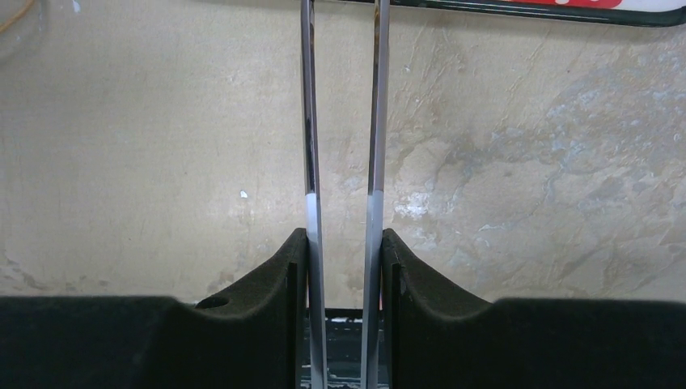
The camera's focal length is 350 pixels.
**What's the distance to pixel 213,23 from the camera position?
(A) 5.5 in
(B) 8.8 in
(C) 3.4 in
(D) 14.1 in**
B

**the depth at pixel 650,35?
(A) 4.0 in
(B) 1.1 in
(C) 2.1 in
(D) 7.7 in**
D

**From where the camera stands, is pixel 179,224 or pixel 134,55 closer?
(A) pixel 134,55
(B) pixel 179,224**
A

